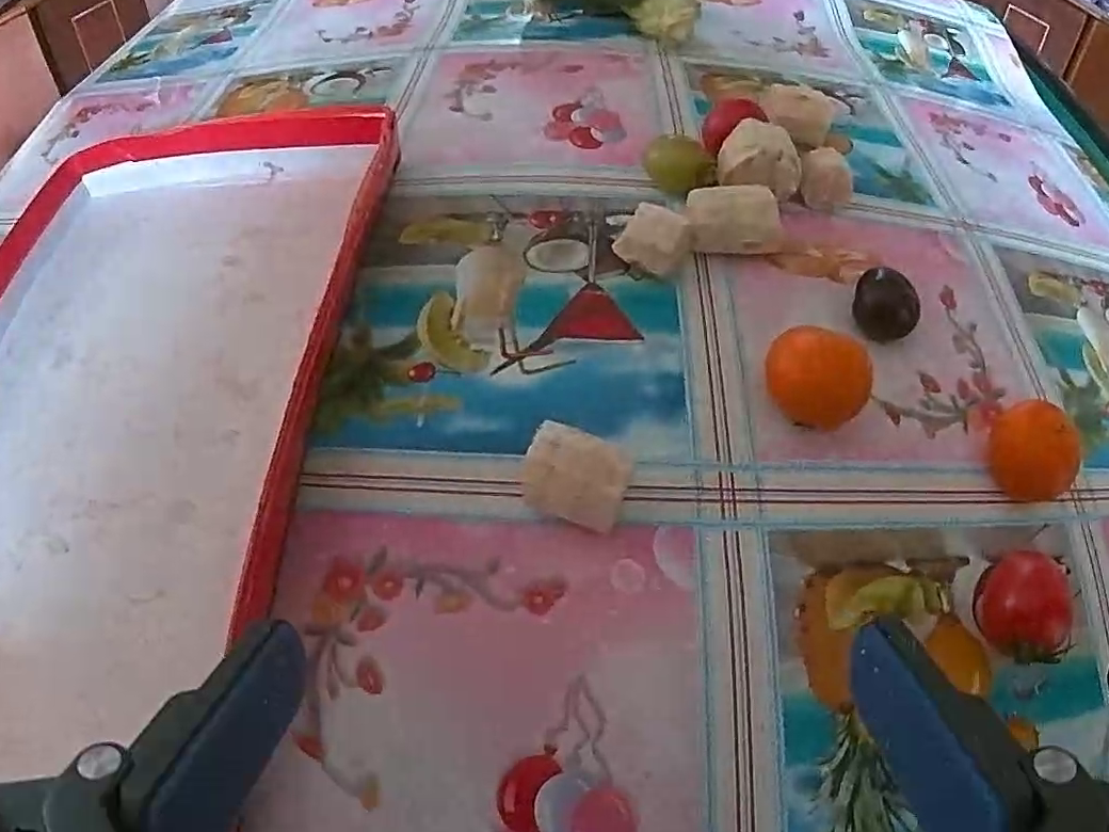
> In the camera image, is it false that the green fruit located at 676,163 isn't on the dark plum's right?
no
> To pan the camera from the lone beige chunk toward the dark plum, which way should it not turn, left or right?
left
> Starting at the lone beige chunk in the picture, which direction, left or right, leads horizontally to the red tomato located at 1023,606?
right
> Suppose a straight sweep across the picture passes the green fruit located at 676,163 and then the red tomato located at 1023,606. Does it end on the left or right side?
right
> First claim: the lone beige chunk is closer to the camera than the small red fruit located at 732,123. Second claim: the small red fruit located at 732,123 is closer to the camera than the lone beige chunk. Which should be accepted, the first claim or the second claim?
the first claim
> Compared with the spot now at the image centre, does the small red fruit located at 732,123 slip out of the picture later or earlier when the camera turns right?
later
